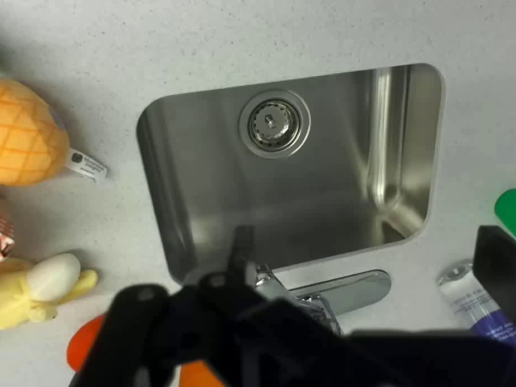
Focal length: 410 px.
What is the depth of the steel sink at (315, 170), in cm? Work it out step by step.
Real size ≈ 37.3 cm
Edge pixels: (150, 193), (435, 154)
Size in the image = √((435 − 150)² + (193 − 154)²) = 288 px
Depth = focal length × real size ÷ size in the image = 410 × 37.3 ÷ 288 = 53.1 cm
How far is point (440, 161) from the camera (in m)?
0.555
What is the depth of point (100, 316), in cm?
51.6
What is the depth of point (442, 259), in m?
0.643
